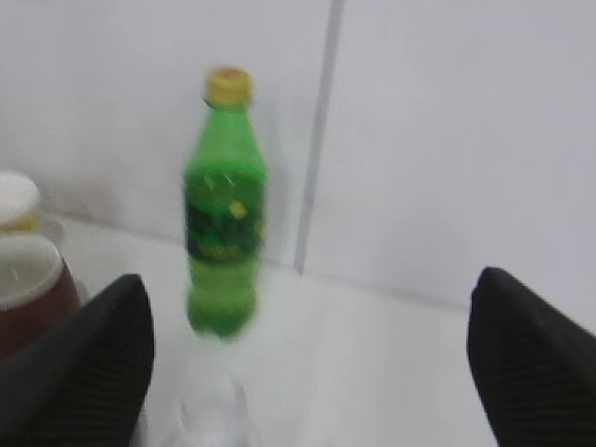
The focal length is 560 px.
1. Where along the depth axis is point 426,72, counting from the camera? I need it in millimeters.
395 millimeters
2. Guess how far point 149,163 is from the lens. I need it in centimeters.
52 centimeters
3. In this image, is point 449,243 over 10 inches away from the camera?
yes
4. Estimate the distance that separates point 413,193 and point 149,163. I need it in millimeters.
239 millimeters
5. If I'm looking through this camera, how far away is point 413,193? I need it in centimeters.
46 centimeters
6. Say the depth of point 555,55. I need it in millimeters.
365 millimeters
